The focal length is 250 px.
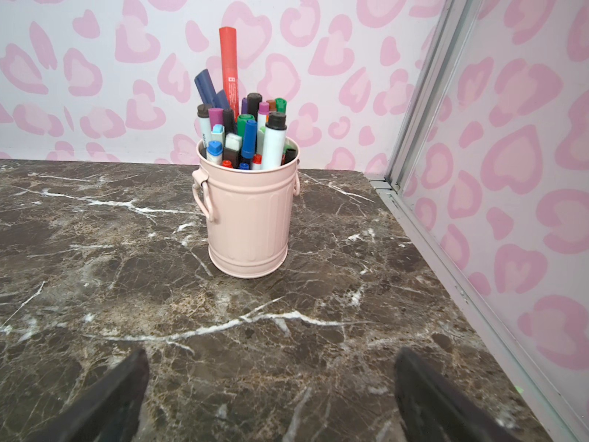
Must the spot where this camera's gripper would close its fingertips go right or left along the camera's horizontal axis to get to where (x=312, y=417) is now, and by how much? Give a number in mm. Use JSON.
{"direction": "right", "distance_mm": 21}

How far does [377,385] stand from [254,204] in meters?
0.163

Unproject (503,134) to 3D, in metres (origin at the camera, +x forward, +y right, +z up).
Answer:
(0.328, 0.251, 0.098)

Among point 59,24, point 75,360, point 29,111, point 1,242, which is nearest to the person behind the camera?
point 75,360

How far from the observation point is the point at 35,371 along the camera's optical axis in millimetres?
161

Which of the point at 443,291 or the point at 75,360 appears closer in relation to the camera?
the point at 75,360

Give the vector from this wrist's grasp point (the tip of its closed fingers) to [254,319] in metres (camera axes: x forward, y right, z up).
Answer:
(0.126, -0.028, -0.032)

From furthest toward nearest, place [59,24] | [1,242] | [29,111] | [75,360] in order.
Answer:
1. [29,111]
2. [59,24]
3. [1,242]
4. [75,360]

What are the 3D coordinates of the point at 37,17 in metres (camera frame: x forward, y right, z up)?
(0.318, -0.368, 0.272)

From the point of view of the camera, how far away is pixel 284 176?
20.9cm

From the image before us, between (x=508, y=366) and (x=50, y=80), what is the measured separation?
0.679m

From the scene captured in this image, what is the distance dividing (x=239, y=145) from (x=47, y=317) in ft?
0.708

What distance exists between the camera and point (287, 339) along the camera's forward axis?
21.2 cm

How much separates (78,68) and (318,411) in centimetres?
53.2

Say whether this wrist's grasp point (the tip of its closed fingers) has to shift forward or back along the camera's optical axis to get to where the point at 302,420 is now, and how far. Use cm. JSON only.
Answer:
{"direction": "forward", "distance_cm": 7.6}

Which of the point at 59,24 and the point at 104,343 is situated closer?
the point at 104,343

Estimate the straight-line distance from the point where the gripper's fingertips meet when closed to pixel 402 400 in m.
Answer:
0.049

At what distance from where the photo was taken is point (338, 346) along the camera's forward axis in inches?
8.44

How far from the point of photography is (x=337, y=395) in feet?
0.608

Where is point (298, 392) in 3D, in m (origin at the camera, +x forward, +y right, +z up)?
(0.182, 0.002, -0.118)

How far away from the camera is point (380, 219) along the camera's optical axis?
0.368 meters

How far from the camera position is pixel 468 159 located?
0.374m

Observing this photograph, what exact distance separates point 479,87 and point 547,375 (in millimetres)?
323

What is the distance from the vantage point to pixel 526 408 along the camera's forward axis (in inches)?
7.91

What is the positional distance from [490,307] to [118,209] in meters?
0.495

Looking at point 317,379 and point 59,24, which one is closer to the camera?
point 317,379

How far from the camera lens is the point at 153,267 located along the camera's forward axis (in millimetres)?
248
